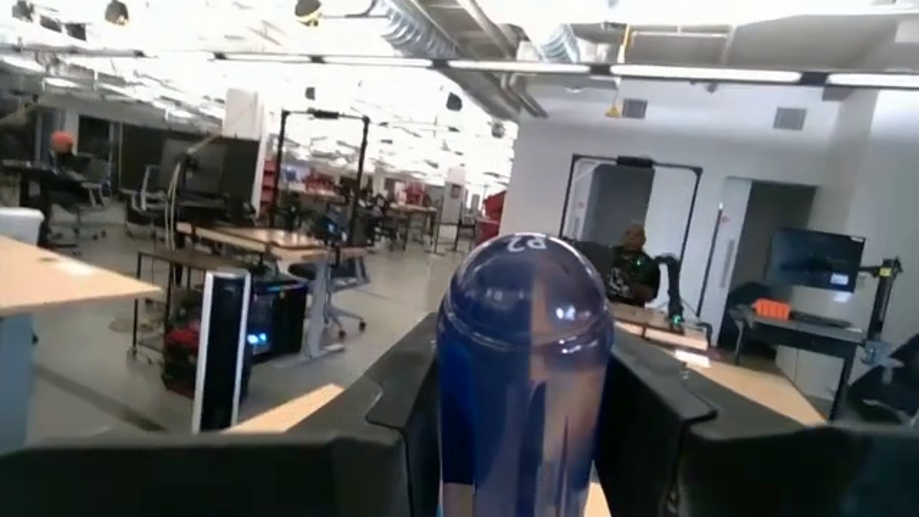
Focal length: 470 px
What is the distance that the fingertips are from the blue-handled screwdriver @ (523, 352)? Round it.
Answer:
Something like 3 cm.
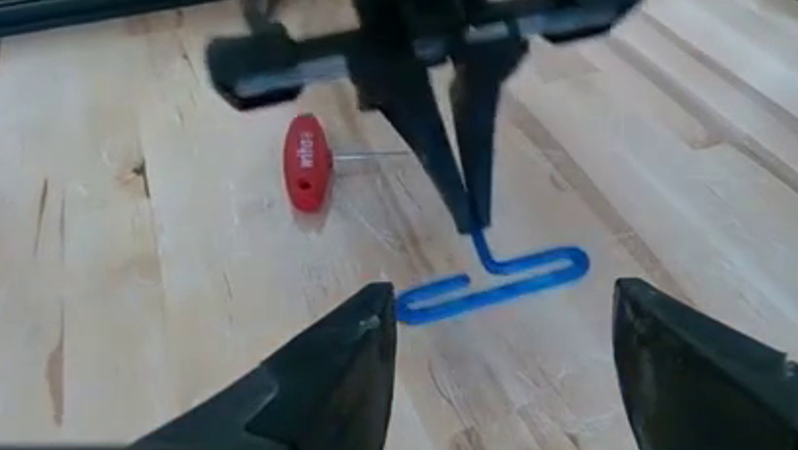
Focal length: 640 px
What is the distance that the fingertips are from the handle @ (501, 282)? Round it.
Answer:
Something like 20 cm.
